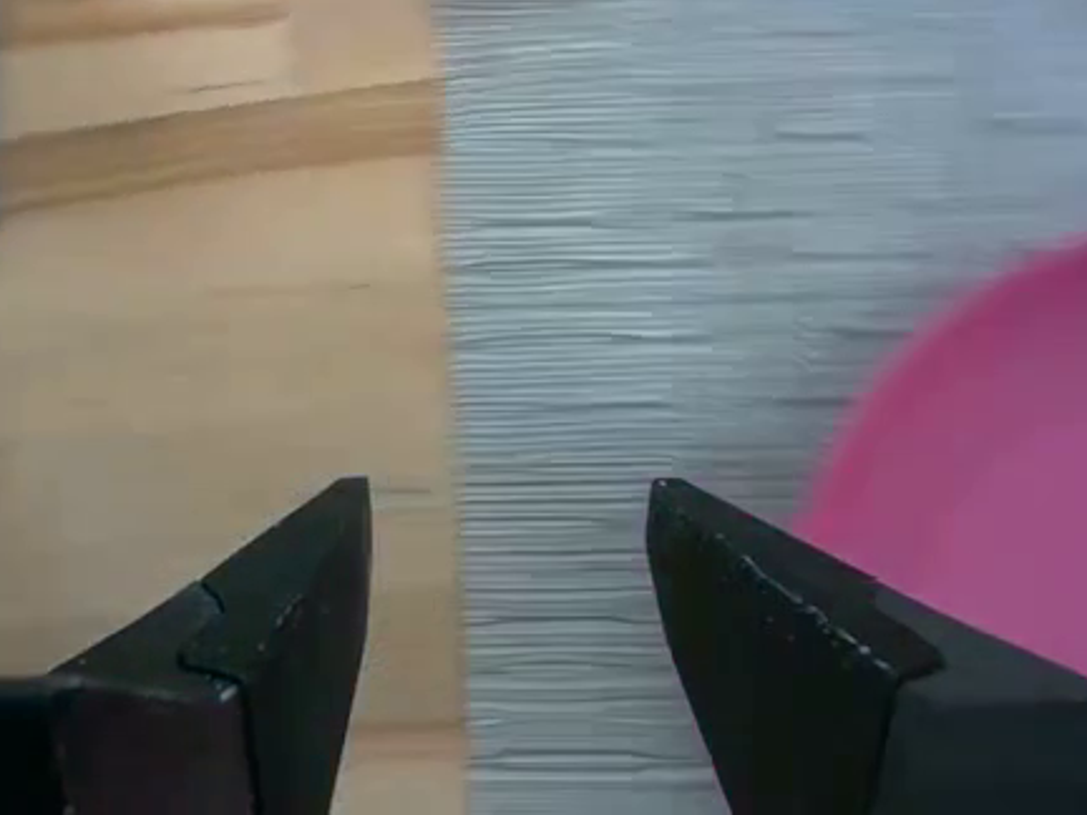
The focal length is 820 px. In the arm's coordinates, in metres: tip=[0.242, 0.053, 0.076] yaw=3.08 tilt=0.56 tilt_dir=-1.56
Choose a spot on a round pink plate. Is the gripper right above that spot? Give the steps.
Round pink plate: at (1025, 491)
Spot straight below the gripper: (499, 525)
Gap right in the picture: about 0.120 m
Gap up in the picture: about 0.005 m
Picture right, in the arm's axes = (cos(yaw), sin(yaw)) = (cos(3.08), sin(3.08)) = (-0.998, 0.062)
Picture up, in the arm's axes = (-sin(yaw), cos(yaw)) = (-0.062, -0.998)
Move = gap right * picture right + gap up * picture up = 0.120 * (-0.998, 0.062) + 0.005 * (-0.062, -0.998) = (-0.120, 0.002) m
Target = tip + move = (0.242, 0.053) + (-0.120, 0.002) = (0.122, 0.055) m
Length of the move = sqrt((-0.120)^2 + 0.002^2) = 0.120 m
Lined up (within 0.02 m)? 0.120 >= 0.02, so no
